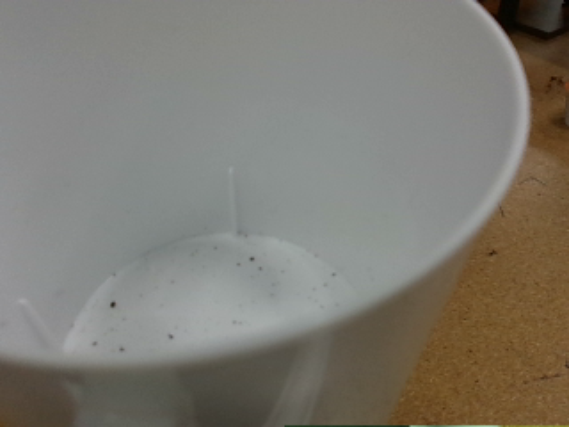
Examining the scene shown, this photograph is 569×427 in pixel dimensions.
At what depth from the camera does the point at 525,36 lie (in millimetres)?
813

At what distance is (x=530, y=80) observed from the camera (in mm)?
713

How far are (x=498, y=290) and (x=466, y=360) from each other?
0.253 feet

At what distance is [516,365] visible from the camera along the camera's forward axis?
398 millimetres

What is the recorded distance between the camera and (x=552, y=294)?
444 mm

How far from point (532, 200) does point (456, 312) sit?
0.168m

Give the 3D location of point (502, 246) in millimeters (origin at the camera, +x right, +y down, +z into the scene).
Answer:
(187, 30, 490)

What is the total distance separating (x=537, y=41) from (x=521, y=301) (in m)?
0.508

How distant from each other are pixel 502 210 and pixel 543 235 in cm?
4.5

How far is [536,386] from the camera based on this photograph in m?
0.384

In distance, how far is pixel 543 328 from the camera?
1.379ft

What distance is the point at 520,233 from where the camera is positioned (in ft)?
1.640

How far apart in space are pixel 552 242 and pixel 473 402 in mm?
185

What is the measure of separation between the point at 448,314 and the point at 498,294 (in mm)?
47

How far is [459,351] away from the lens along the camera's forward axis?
0.411m

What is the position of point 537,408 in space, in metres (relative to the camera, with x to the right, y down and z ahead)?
(0.166, 0.132, 0.371)

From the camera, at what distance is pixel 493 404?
376 mm

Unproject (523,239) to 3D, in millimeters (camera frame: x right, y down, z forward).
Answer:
(208, 24, 495)
